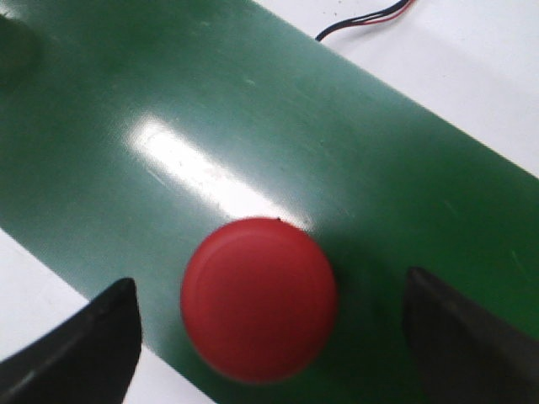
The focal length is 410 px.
what depth is the red button at
Give it in centimetres. No need to be exact. Spell it out. Eleven centimetres.
